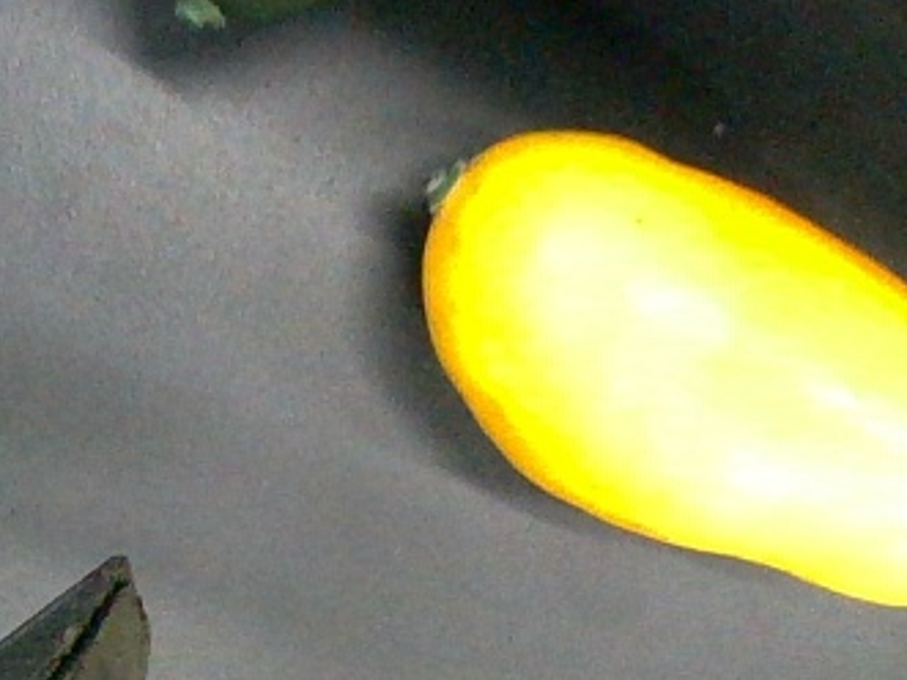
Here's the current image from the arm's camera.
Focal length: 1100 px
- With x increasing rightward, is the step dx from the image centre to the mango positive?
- yes
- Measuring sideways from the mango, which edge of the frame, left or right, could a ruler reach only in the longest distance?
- left
